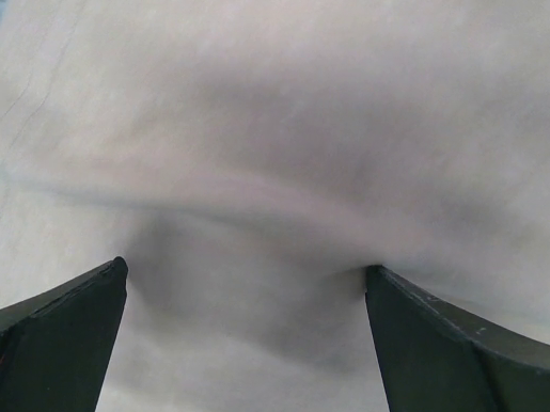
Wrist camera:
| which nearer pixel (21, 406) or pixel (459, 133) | pixel (21, 406) |
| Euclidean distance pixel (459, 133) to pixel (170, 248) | 4.2in |
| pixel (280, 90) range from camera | 5.3in |
